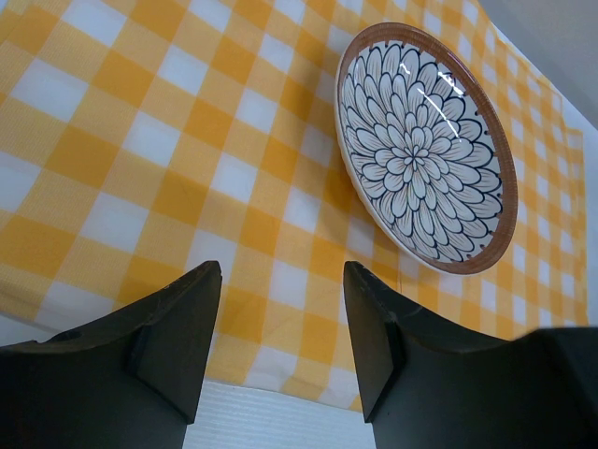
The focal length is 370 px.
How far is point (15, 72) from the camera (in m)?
0.171
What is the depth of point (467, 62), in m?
0.393
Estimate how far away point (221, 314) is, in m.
0.192
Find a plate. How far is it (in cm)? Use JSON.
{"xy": [425, 151], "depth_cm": 31.6}
